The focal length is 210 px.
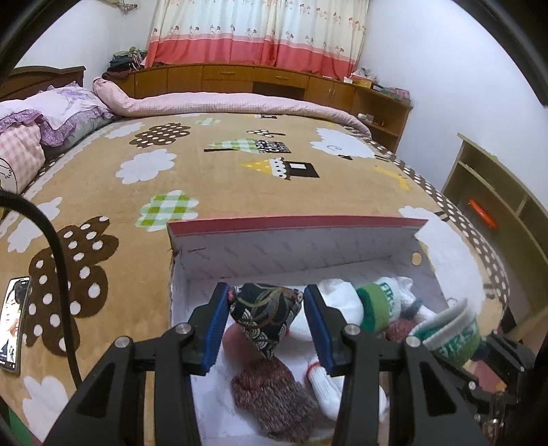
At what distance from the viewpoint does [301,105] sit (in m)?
1.006

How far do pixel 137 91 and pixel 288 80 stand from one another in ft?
5.340

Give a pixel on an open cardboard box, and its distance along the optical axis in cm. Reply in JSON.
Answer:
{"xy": [295, 247], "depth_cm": 19.6}

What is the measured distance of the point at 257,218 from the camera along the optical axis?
153 millimetres

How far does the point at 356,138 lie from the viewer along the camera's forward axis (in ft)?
2.831

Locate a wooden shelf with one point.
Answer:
(497, 206)

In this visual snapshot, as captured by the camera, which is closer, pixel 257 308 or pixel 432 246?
pixel 257 308

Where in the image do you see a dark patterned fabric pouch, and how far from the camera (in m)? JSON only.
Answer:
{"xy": [267, 318], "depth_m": 0.099}

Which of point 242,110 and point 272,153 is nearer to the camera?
point 272,153

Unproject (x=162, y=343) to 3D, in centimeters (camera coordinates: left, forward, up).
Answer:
(4.2, 6.2, -4.5)

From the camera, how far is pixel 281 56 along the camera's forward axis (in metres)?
1.904

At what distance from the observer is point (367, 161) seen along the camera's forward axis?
62.5cm

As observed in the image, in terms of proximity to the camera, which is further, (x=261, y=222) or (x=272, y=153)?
(x=272, y=153)

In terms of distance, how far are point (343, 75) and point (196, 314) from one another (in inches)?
116.82

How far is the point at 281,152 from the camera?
0.552 meters

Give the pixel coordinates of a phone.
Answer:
[13,323]

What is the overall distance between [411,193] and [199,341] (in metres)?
0.620

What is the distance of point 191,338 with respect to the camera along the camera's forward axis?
0.228ft

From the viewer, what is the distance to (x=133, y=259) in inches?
8.32

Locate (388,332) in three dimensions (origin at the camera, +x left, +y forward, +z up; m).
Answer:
(-0.116, 0.166, -0.107)

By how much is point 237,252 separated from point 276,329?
3.74 inches

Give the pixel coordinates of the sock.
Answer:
[449, 335]
